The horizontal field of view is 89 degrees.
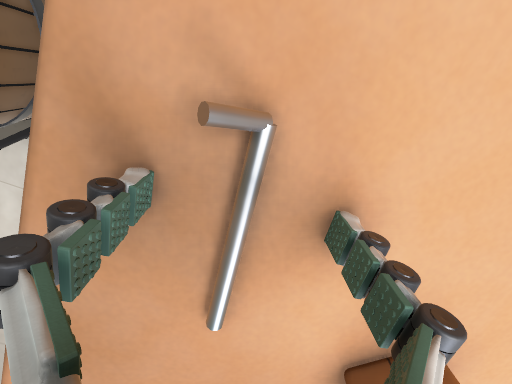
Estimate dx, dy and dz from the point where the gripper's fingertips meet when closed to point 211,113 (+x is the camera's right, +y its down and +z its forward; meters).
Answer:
(-0.011, -0.043, -0.045)

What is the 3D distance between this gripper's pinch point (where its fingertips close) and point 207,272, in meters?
0.05

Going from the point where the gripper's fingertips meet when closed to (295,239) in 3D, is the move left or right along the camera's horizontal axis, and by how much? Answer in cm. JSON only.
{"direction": "right", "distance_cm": 3.1}

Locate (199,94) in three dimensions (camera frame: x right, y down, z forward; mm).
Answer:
(-28, -48, 129)

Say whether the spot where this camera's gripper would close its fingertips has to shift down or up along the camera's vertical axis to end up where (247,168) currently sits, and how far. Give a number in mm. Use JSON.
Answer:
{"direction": "up", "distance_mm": 23}

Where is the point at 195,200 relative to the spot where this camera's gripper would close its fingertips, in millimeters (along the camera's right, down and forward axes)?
(-29, -7, 2)

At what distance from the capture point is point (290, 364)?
211 mm

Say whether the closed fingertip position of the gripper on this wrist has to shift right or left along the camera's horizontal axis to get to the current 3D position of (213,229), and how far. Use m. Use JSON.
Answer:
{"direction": "left", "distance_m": 0.020}

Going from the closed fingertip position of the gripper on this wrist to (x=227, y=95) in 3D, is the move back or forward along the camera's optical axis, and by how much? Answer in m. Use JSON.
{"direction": "back", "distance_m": 0.019}

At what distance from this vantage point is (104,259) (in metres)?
0.17

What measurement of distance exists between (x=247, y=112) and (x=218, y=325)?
0.14 meters

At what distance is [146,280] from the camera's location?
17.3 centimetres

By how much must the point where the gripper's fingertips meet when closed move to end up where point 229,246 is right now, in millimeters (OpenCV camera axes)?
(-9, 20, 3)

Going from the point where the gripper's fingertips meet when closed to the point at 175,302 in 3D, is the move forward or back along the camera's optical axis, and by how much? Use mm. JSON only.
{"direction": "forward", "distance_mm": 32}

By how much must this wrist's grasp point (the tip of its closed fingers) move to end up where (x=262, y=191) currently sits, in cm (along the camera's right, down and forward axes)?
(1.0, -1.2, 0.2)

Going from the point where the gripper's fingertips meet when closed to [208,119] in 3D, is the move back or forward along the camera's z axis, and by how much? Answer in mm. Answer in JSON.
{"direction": "back", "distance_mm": 45}

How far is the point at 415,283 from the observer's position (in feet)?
0.34

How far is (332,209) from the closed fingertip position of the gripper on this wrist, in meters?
0.05
